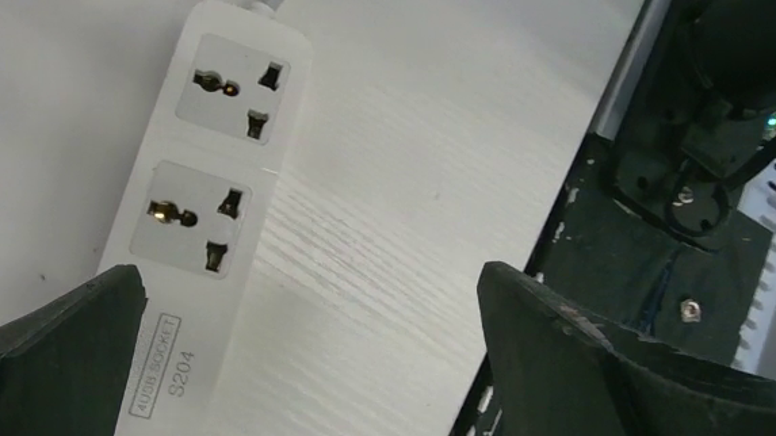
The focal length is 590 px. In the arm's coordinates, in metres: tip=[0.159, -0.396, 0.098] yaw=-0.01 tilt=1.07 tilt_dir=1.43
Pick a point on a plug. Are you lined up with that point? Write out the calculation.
Plug: at (195, 207)
Going straight down, the gripper lands at: (263, 287)
Error right in the picture ≈ -0.028 m
Error up in the picture ≈ 0.026 m
Picture right, in the arm's axes = (cos(yaw), sin(yaw)) = (cos(-0.01), sin(-0.01)) = (1.000, -0.010)
Picture up, in the arm's axes = (-sin(yaw), cos(yaw)) = (0.010, 1.000)
Move = error right × picture right + error up × picture up = -0.028 × (1.000, -0.010) + 0.026 × (0.010, 1.000) = (-0.028, 0.026) m
New position = tip + move = (0.159, -0.396) + (-0.028, 0.026) = (0.131, -0.370) m
Length of the move = √((-0.028)² + 0.026²) = 0.038 m
Lined up (within 0.02 m)? 0.038 ≥ 0.02, so no
